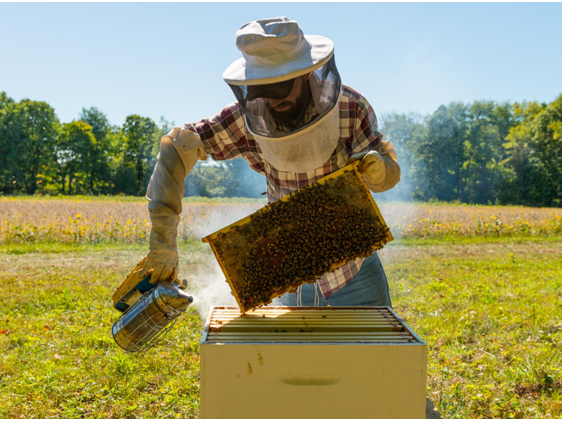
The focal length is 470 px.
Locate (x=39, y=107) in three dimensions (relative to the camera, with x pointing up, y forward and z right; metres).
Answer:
(10.56, 47.96, -24.78)

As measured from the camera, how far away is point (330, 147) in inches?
101

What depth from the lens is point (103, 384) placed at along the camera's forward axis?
136 inches

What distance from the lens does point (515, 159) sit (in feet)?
134

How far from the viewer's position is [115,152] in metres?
49.2

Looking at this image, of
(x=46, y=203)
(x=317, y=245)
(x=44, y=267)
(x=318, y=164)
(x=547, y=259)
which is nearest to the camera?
(x=317, y=245)

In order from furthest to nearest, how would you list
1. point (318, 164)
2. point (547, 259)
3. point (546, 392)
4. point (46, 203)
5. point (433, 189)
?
point (433, 189)
point (46, 203)
point (547, 259)
point (546, 392)
point (318, 164)

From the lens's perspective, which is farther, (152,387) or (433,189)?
(433,189)

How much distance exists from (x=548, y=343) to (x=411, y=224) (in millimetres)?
8228

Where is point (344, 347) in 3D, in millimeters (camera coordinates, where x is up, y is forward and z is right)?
(-479, 1631, 223)

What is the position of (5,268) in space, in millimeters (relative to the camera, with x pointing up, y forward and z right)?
(-902, 7310, -4310)

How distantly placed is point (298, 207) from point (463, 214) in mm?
13714

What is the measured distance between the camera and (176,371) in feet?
12.2

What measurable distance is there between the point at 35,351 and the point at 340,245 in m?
3.24

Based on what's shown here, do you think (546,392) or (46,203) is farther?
(46,203)

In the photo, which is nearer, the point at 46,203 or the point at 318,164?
the point at 318,164

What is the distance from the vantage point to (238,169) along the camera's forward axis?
35757 millimetres

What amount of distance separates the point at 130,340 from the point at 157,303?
0.23 metres

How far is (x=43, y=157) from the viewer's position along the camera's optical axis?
44.2 metres

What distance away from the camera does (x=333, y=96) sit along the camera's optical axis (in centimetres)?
240

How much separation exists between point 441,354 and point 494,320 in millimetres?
1213

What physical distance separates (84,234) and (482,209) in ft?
49.0

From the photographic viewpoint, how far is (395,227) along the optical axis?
40.1 feet
